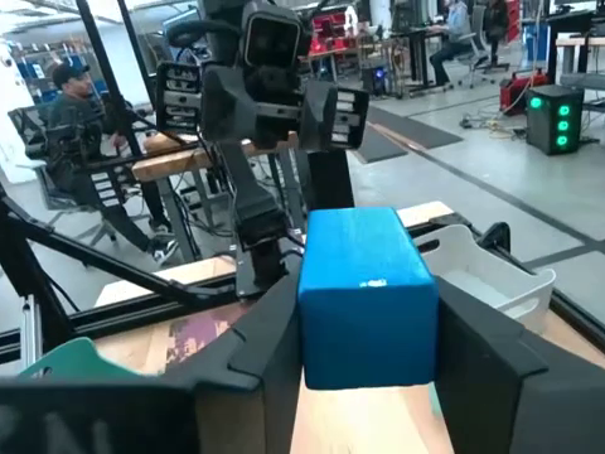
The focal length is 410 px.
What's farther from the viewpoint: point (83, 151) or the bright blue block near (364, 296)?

Comparing point (83, 151) with the bright blue block near (364, 296), the object at greater depth is point (83, 151).

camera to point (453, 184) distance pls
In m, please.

Measured from the camera, point (453, 184) is 3.07 m away.

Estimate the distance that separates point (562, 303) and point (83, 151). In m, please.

The actual distance between point (562, 303) and point (83, 151) is close to 1.93 m.

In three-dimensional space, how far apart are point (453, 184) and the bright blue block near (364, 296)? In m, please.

A string stretched from point (453, 184) to the bright blue block near (364, 296) would measure 3.21 m.

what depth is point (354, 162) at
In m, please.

Point (354, 162) is at a depth of 3.95 m.

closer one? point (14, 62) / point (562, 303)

In the comparison between point (14, 62) and point (562, 303), the closer to the camera is point (562, 303).

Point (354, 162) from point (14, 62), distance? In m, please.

Measured point to point, point (354, 162) and point (14, 62) are 3.67 m apart.

